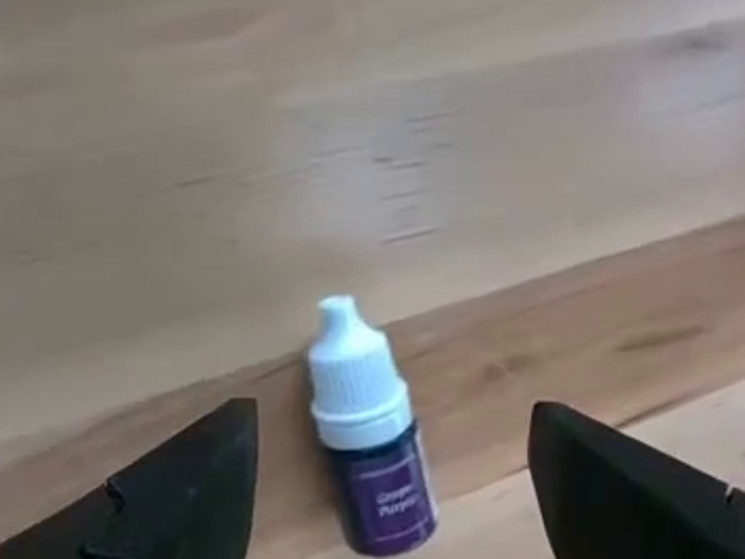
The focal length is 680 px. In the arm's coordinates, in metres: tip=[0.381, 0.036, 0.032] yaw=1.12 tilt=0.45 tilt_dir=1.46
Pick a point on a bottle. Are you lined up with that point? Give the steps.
Bottle: pixel (360, 405)
Going straight down, the gripper lands at: (349, 398)
Gap right in the picture ≈ 0.002 m
Gap up in the picture ≈ -0.001 m
Picture right, in the arm's axes = (cos(yaw), sin(yaw)) = (cos(1.12), sin(1.12)) = (0.436, 0.900)
Picture up, in the arm's axes = (-sin(yaw), cos(yaw)) = (-0.900, 0.436)
Move = gap right * picture right + gap up * picture up = 0.002 * (0.436, 0.900) + (-0.001) * (-0.900, 0.436) = (0.002, 0.001) m
Target = tip + move = (0.381, 0.036) + (0.002, 0.001) = (0.383, 0.037) m
Length of the move = sqrt(0.002^2 + 0.001^2) = 0.002 m
Lined up (within 0.02 m)? 0.002 < 0.02, so yes
